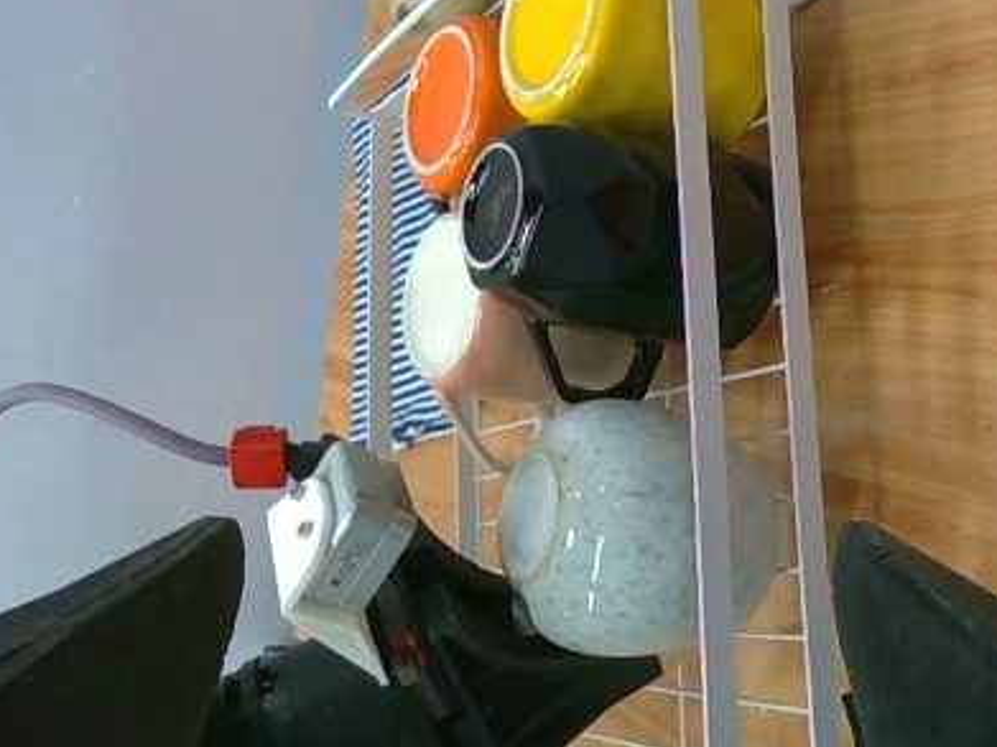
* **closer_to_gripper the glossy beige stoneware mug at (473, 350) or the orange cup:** the glossy beige stoneware mug
